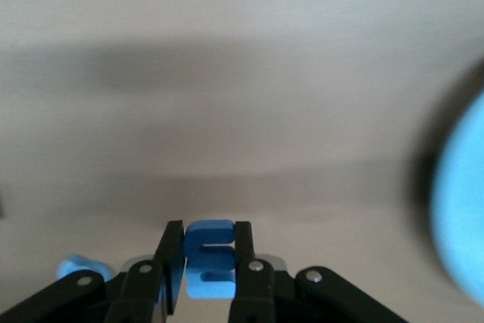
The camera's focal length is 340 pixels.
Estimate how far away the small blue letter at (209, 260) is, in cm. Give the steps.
Real size: about 3.5 cm
Edge pixels: (209, 220), (209, 298)
Size in pixels = 298 - 220 = 78 px
Distance from the camera = focal length * real size / size in pixels = 340 * 3.5 / 78 = 15.3 cm
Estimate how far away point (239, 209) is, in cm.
22.9
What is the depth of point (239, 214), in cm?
22.9
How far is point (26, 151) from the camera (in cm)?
22.2
